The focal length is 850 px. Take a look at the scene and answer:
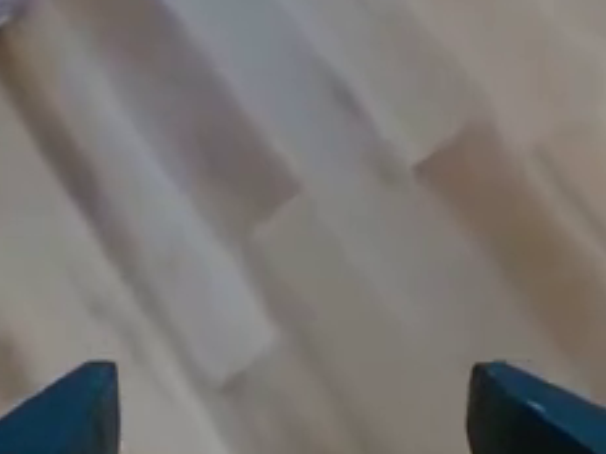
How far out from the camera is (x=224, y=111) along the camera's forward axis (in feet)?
1.290

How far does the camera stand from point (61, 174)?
391mm

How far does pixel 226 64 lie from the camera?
39.9cm

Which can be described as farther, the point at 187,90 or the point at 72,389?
the point at 187,90

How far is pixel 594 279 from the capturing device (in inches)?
14.23

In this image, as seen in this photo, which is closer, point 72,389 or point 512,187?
point 72,389

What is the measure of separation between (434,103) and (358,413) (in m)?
0.140

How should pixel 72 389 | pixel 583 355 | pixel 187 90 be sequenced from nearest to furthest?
pixel 72 389 < pixel 583 355 < pixel 187 90

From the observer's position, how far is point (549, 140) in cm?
37.9

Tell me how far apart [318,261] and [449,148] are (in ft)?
0.249

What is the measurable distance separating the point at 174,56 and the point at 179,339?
0.443 feet

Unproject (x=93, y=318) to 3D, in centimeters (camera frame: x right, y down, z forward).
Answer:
(-9.3, 4.1, 37.1)

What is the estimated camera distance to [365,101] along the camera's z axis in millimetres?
390

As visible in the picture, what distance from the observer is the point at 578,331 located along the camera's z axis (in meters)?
0.357

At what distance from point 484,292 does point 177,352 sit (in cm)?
13.3

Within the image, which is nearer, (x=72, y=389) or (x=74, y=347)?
(x=72, y=389)

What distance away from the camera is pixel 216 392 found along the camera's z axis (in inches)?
14.15

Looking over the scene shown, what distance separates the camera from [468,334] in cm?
35.9

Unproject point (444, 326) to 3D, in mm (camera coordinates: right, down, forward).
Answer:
(58, 42, 361)

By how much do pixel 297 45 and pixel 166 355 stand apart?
0.154m

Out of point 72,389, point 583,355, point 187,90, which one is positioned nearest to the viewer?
point 72,389

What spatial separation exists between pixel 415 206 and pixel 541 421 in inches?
11.36

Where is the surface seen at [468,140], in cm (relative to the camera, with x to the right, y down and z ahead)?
(7.1, -3.8, 38.1)
